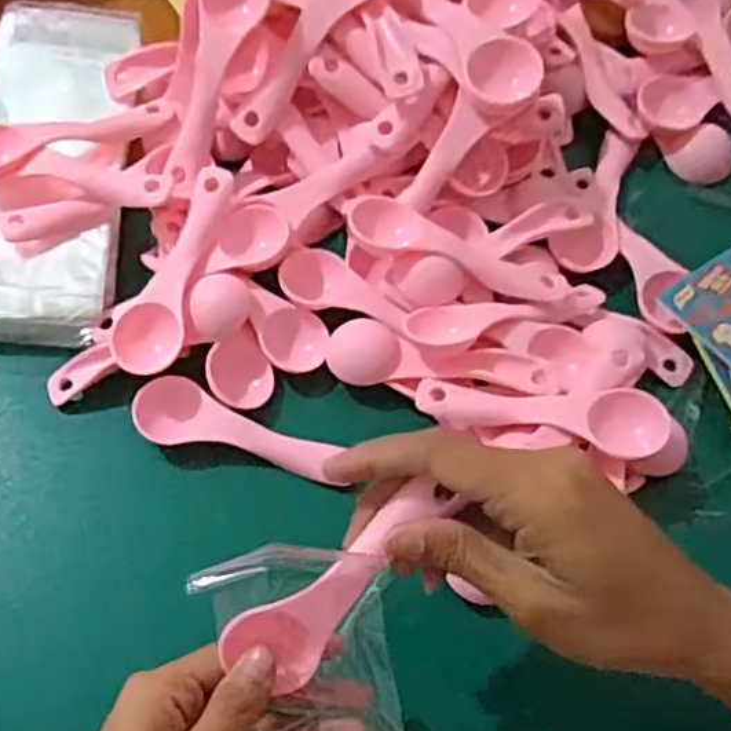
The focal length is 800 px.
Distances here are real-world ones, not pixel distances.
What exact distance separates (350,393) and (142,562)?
0.157 metres

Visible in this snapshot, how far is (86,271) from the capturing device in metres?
0.411

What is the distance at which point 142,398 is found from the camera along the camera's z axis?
390 mm

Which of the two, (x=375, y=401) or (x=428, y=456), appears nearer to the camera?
(x=428, y=456)

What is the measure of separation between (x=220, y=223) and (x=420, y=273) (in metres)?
0.105

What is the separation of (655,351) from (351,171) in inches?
7.14

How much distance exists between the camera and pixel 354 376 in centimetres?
41.2

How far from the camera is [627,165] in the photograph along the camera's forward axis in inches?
19.47

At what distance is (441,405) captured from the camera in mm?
401

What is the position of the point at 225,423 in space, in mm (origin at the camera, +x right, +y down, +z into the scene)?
(-71, 31, 396)

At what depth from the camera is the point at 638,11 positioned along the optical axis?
1.671 ft

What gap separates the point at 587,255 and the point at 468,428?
11.9cm

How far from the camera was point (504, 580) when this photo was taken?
25.5cm

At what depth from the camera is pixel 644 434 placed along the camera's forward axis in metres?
0.383

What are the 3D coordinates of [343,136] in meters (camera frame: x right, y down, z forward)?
(-0.015, -0.114, 0.454)

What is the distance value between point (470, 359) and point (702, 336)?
12.0 centimetres

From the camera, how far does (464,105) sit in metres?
0.435

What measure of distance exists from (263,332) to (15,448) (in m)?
0.153

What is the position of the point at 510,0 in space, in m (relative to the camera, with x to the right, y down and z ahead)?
(0.067, -0.173, 0.452)
